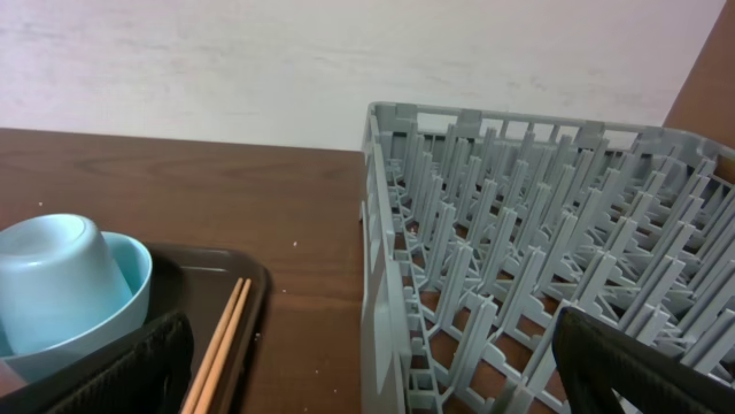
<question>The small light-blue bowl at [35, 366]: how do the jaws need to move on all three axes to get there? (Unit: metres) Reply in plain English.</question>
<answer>0.186 m left, 0.098 m down and 0.079 m forward to reach the small light-blue bowl at [35, 366].</answer>
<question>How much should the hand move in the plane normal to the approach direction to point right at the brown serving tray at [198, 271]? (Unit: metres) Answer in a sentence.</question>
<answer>The sideways and vertical offset from the gripper's axis to the brown serving tray at [198, 271] is 0.154 m left and 0.126 m down.</answer>
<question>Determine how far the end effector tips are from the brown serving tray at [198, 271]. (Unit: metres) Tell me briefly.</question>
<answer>Estimated at 0.292 m.</answer>
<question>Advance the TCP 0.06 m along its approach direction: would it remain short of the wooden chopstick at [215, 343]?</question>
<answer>Yes</answer>
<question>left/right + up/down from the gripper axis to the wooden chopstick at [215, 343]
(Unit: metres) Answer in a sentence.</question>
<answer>Slide 0.109 m left and 0.132 m down.</answer>
